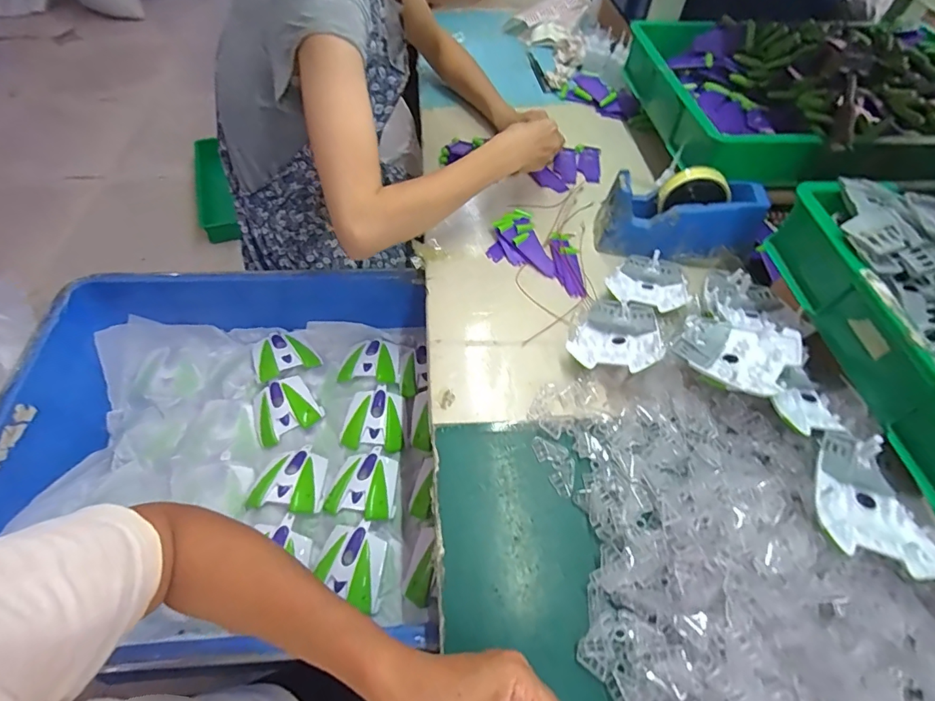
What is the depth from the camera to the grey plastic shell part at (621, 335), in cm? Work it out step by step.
Edge pixels: (566, 344), (663, 344)
Physical size across the view ≈ 11.5 cm
Size in pixels = 663 - 566 = 97 px
Focal length ≈ 460 px
Depth = focal length * physical size / size in pixels = 460 * 11.5 / 97 = 54.5 cm
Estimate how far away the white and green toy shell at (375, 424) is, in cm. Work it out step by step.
Edge pixels: (385, 388), (386, 451)
Physical size across the view ≈ 9.4 cm
Size in pixels = sqrt((386 - 385)^2 + (451 - 388)^2) = 63 px
Depth = focal length * physical size / size in pixels = 460 * 9.4 / 63 = 68.6 cm
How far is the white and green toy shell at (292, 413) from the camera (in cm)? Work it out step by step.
Edge pixels: (258, 439), (321, 407)
Physical size across the view ≈ 10.5 cm
Size in pixels = sqrt((321 - 258)^2 + (439 - 407)^2) = 71 px
Depth = focal length * physical size / size in pixels = 460 * 10.5 / 71 = 68.0 cm
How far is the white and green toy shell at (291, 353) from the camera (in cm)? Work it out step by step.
Edge pixels: (257, 378), (320, 358)
Physical size across the view ≈ 10.5 cm
Size in pixels = sqrt((320 - 257)^2 + (378 - 358)^2) = 66 px
Depth = focal length * physical size / size in pixels = 460 * 10.5 / 66 = 73.2 cm
